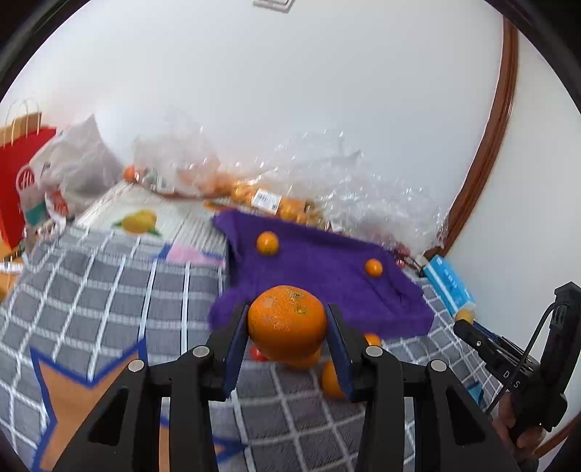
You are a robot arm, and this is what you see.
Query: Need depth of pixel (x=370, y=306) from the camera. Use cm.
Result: roughly 32.8 centimetres
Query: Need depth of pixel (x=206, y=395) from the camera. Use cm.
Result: roughly 6.4 centimetres
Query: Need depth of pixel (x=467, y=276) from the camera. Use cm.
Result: roughly 57.8 centimetres
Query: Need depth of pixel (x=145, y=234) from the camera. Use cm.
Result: roughly 27.4 centimetres
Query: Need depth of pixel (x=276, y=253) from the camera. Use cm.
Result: roughly 35.4 centimetres
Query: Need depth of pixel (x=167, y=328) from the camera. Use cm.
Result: roughly 18.5 centimetres
